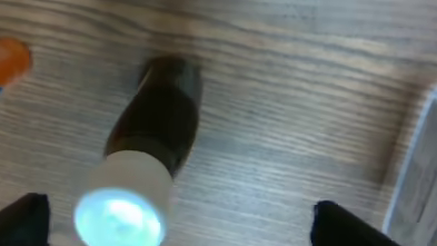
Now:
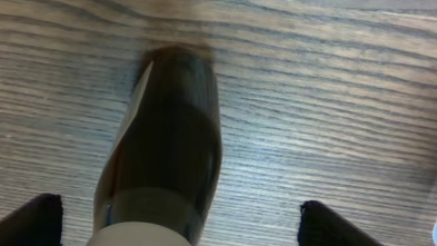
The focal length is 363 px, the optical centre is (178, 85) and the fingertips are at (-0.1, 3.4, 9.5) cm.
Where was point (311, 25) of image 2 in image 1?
[277, 43]
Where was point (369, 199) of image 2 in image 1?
[330, 194]
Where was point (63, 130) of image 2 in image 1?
[80, 120]
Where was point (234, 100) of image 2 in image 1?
[217, 101]
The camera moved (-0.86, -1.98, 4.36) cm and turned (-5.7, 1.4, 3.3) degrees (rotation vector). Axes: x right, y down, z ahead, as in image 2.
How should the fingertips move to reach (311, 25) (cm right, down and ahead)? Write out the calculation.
Match in image 1: (277, 43)
Lens distortion: small
Corrected for the turn = (277, 43) rotated by (5.7, -1.4, -3.3) degrees = (266, 1)
Parallax in x = 266 - 311 = -45 px
Pixels from centre = 266 - 178 = 88 px
Depth = (focal length * move right - pixels from centre * move ahead) / parallax = (363 * (-0.86) - 88 * 4.36) / (-45) = (-312.18 - 383.68) / (-45) = -695.86 / (-45) = 15.5 cm
Right of the camera = (x - centre x) * depth / focal length = (311 - 178) * 15.5 / 363 = 5.7 cm
Down from the camera = (y - centre y) * depth / focal length = (25 - 85) * 15.5 / 363 = -2.6 cm
From the fingertips = (right, down, depth) - fingertips = (5.7, -2.6, 15.5) - (-0.1, 3.4, 9.5) = (5.8, -6.0, 6.0) cm
Between the fingers? no
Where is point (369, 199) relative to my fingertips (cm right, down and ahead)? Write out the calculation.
Match in image 1: (330, 194)
Lens distortion: small
Corrected for the turn = (330, 194) rotated by (5.7, -1.4, -3.3) degrees = (321, 147)
Parallax in y = 147 - 199 = -52 px
Pixels from centre = 147 - 85 = 62 px
Depth = (focal length * move down - pixels from centre * move ahead) / parallax = (363 * (-1.98) - 62 * 4.36) / (-52) = (-718.74 - 270.32) / (-52) = -989.06 / (-52) = 19.0 cm
Right of the camera = (x - centre x) * depth / focal length = (369 - 178) * 19.0 / 363 = 10.0 cm
Down from the camera = (y - centre y) * depth / focal length = (199 - 85) * 19.0 / 363 = 6.0 cm
From the fingertips = (right, down, depth) - fingertips = (10.0, 6.0, 19.0) - (-0.1, 3.4, 9.5) = (10.1, 2.6, 9.5) cm
Between the fingers? no
